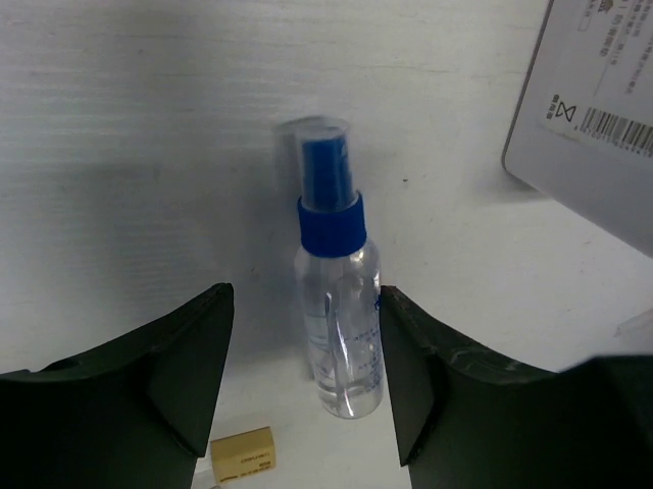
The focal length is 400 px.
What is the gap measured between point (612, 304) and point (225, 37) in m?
0.28

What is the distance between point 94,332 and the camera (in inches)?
5.92

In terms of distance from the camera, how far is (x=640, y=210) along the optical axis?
0.12m

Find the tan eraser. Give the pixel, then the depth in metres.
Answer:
(243, 450), 0.203 metres

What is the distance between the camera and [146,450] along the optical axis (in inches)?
3.05

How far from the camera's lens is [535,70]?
0.14m

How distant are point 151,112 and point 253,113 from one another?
1.18 inches

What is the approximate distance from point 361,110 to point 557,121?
69 mm

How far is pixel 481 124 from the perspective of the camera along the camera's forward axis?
154mm

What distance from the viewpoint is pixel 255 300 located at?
6.52 inches

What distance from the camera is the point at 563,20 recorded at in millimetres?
132

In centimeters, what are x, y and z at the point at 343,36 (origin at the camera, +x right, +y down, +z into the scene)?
(0.8, -6.5, 12.2)

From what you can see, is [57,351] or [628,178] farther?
[57,351]

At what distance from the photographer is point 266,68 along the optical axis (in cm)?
12.0

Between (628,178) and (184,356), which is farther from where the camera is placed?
(628,178)

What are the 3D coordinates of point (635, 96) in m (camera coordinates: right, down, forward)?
(0.091, -0.044, 0.113)

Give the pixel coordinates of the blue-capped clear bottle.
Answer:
(337, 307)

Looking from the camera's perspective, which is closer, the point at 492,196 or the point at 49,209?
the point at 49,209

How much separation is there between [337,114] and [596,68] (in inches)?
3.22
